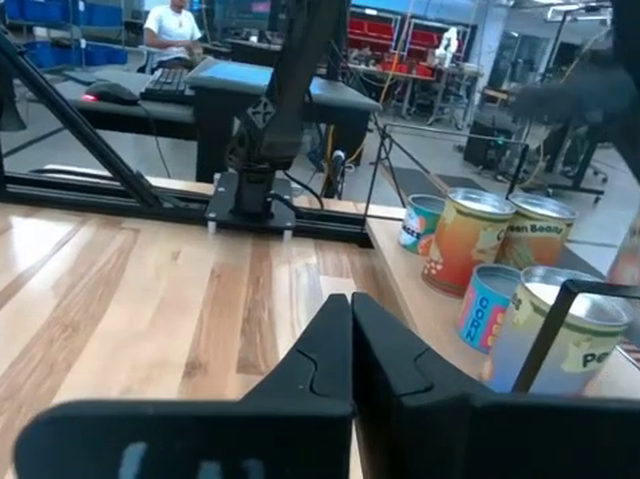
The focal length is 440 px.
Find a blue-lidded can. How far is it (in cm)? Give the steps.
Location: (493, 284)
Endpoints: (469, 343), (501, 265)
Size in pixels = sqrt((501 - 469)^2 + (343 - 265)^2) = 84 px
Physical size: about 7.7 cm
Distance from the camera = focal length * physical size / size in pixels = 440 * 7.7 / 84 = 40.3 cm
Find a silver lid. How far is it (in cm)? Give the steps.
Location: (478, 200)
Endpoints: (448, 194), (514, 207)
Size in pixels = sqrt((514 - 448)^2 + (207 - 194)^2) = 67 px
Physical size: about 6.6 cm
Distance from the camera = focal length * physical size / size in pixels = 440 * 6.6 / 67 = 43.3 cm
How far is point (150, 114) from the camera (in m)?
0.985
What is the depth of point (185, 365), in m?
0.374
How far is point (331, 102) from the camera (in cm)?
101.6
